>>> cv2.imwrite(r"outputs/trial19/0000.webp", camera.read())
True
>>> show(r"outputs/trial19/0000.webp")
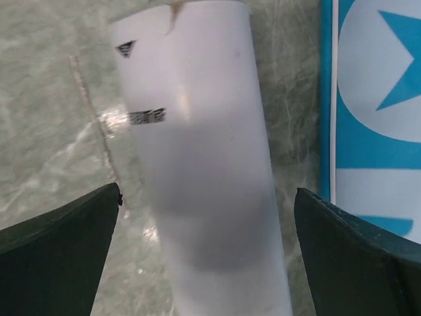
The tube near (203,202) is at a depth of 13.4 cm.
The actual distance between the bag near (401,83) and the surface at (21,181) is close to 23.2 cm.
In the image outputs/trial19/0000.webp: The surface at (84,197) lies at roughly 12.5 cm from the camera.
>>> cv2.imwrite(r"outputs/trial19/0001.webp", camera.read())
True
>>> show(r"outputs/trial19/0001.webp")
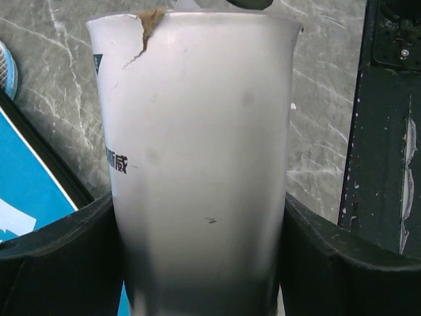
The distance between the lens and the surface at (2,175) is 32.4 cm.
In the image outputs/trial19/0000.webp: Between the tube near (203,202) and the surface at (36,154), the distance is 12.8 cm.
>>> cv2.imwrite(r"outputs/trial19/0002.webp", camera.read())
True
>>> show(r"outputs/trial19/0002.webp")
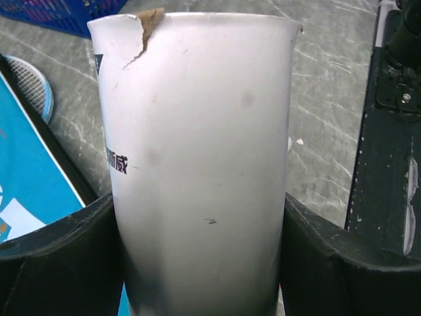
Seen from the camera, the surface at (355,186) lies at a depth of 37.6 cm.
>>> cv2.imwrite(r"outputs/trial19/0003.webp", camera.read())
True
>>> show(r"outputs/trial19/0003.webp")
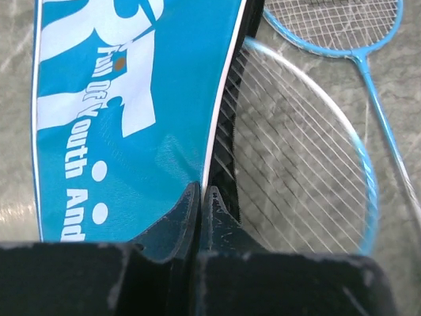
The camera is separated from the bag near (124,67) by 22.0 cm.
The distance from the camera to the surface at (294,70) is 32.8 cm.
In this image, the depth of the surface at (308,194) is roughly 30.3 cm.
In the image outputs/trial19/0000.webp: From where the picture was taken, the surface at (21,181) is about 20.3 cm away.
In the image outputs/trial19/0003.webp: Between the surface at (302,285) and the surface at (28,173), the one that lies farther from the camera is the surface at (28,173).
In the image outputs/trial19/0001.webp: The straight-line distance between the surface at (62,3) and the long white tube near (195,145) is 50.9 cm.
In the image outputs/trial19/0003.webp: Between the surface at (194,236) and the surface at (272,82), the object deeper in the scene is the surface at (272,82).
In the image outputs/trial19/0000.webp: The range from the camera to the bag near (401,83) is 15.5 cm.
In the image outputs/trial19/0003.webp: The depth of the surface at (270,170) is 30.1 cm.
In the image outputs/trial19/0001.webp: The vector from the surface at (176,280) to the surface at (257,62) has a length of 6.7 cm.
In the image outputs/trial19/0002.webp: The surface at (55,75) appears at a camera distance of 51.2 cm.
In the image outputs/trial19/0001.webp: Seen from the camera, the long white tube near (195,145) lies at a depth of 8.2 cm.
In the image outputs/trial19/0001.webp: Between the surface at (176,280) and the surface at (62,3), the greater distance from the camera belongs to the surface at (62,3).
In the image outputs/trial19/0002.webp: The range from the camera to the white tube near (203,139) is 8.2 cm.
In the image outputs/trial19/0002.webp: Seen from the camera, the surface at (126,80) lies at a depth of 8.3 cm.
